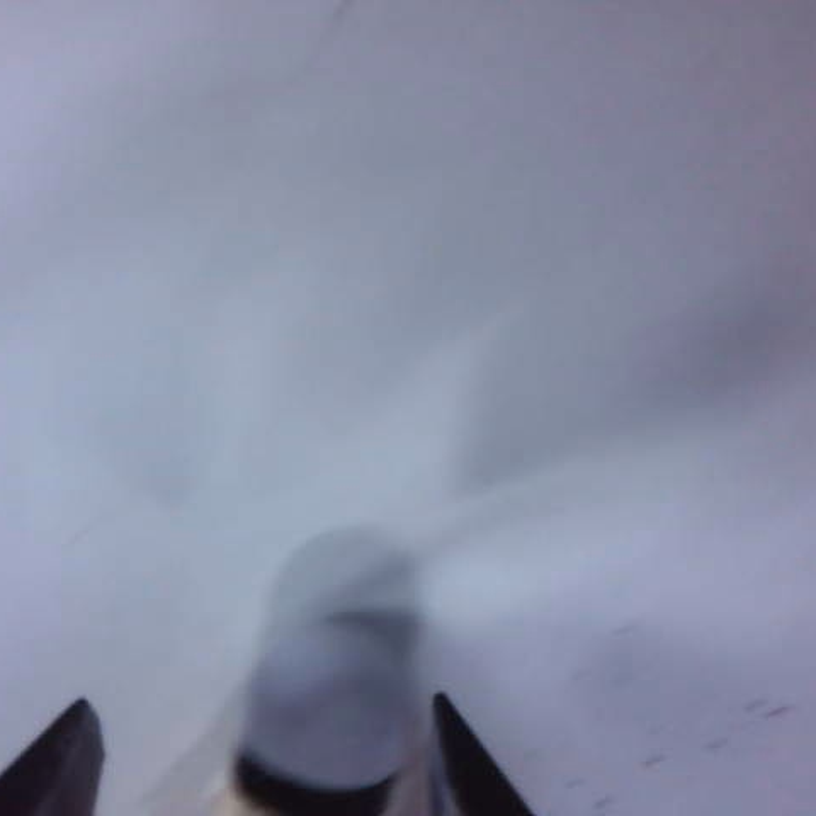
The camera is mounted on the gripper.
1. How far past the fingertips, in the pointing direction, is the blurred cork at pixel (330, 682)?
3.4 cm
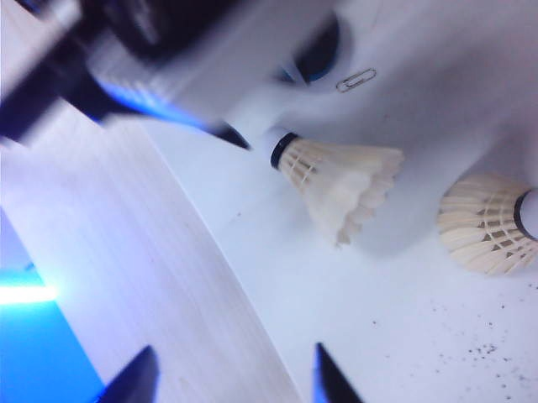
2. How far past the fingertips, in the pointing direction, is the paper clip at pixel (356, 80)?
20.9 cm
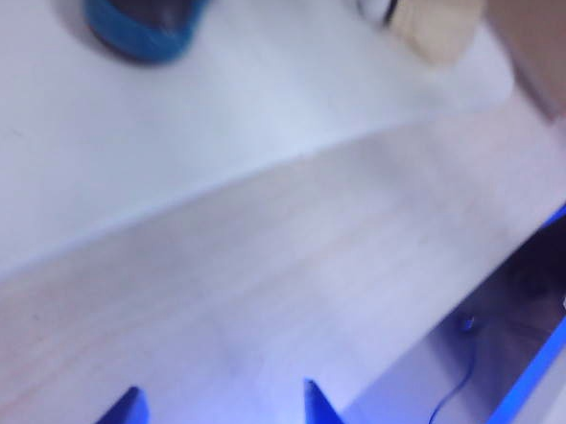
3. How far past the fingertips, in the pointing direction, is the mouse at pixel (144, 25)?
16.3 cm
